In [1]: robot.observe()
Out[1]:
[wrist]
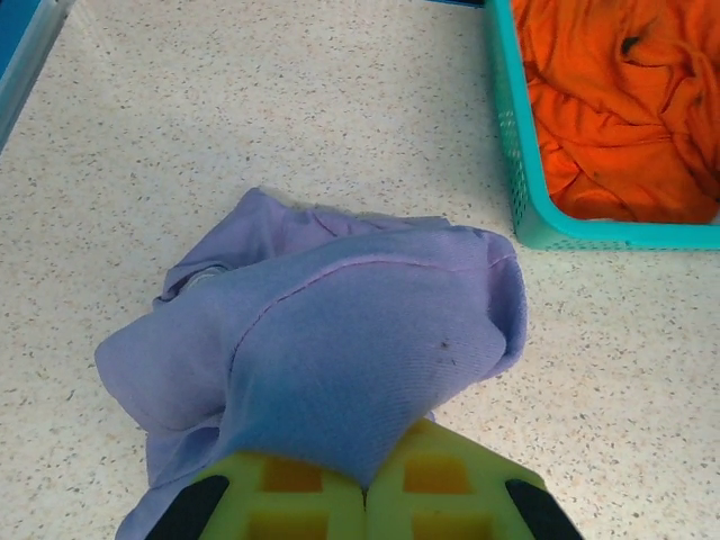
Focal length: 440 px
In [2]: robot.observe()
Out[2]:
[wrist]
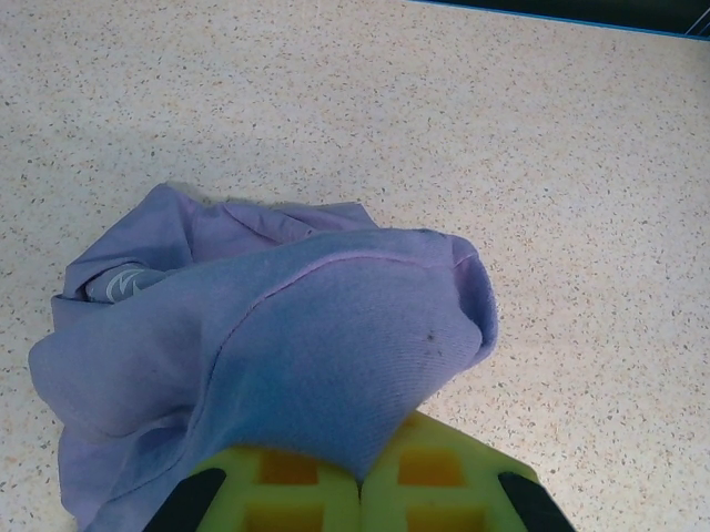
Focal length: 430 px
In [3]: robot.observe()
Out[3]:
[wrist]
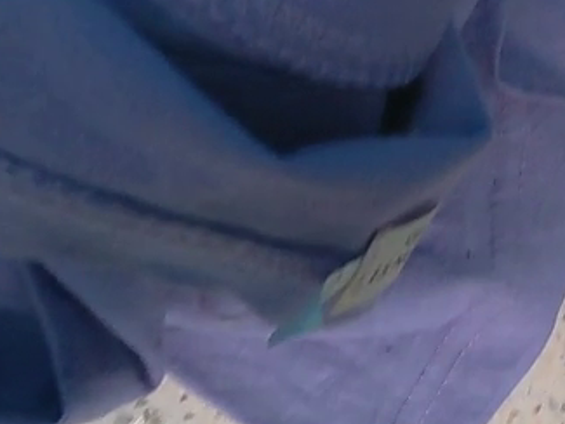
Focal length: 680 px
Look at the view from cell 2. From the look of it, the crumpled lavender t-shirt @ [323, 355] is 0.08 m from the camera.
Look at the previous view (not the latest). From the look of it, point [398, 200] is 0.40 m from the camera.
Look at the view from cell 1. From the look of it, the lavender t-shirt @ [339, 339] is 0.09 m from the camera.
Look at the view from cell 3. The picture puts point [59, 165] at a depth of 0.09 m.
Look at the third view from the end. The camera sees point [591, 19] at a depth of 0.39 m.
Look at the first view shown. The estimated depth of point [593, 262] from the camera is 0.39 m.
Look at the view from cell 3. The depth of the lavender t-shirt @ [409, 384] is 0.17 m.
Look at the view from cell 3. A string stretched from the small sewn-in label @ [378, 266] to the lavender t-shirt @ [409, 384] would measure 0.08 m.
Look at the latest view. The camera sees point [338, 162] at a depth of 0.08 m.
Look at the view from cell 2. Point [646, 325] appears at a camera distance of 0.39 m.
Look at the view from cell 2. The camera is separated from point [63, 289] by 0.32 m.
